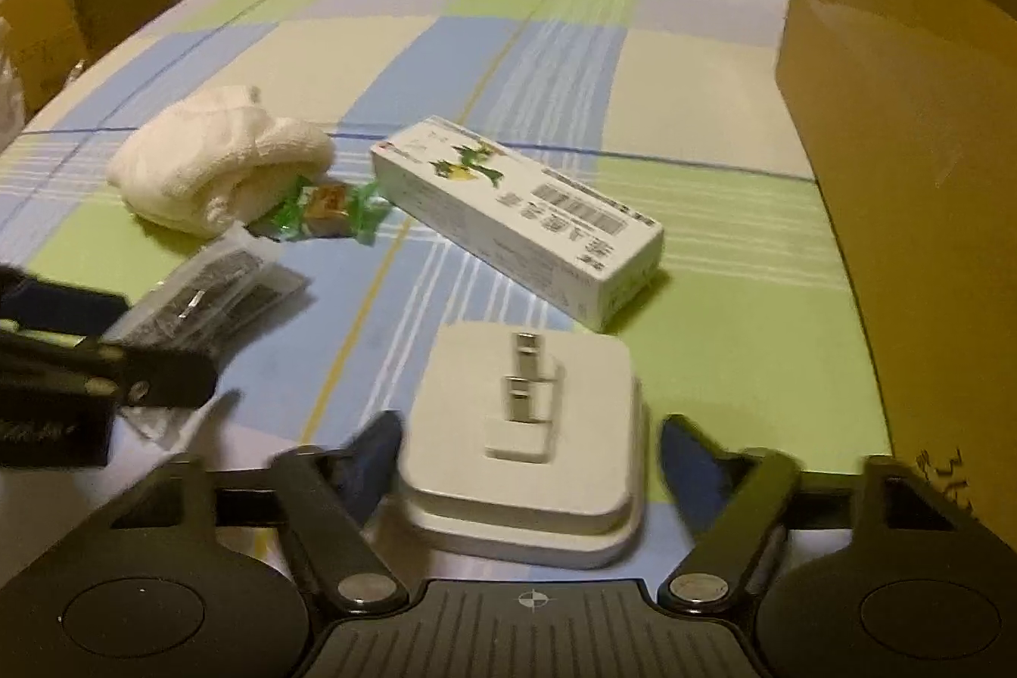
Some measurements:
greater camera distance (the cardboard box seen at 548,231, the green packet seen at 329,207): the green packet
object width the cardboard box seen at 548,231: 4.4 cm
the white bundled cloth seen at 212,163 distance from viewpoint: 20.1 cm
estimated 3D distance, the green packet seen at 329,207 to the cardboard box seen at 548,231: 9.7 cm
